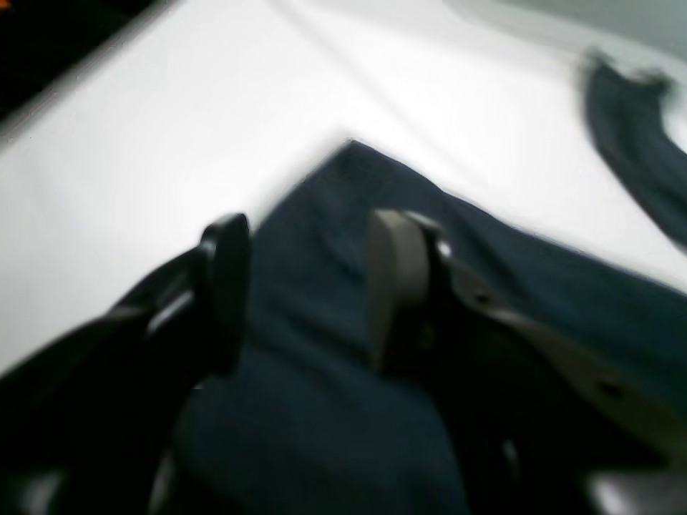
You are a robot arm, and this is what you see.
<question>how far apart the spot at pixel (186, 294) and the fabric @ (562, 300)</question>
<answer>About 23.4 centimeters apart.</answer>
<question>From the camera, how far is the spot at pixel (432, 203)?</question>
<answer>The spot at pixel (432, 203) sits about 28.1 centimeters away.</answer>
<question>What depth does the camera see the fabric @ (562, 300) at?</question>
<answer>I'd estimate 24.6 centimeters.</answer>
